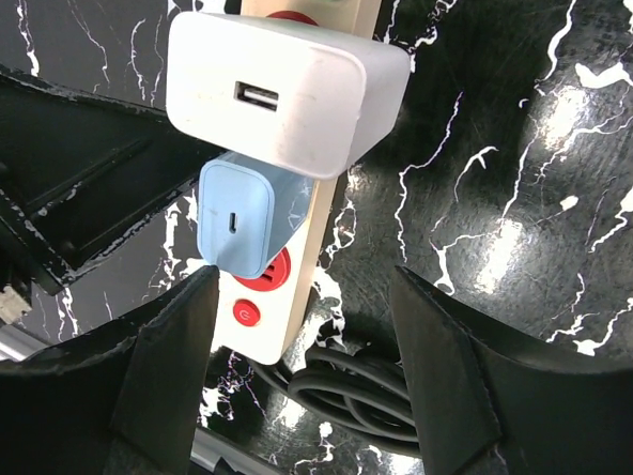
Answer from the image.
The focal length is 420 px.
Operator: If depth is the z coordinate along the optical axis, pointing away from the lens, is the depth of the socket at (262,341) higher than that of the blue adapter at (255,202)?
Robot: yes
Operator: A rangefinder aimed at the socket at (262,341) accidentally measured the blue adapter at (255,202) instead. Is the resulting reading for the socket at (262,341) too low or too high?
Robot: too low
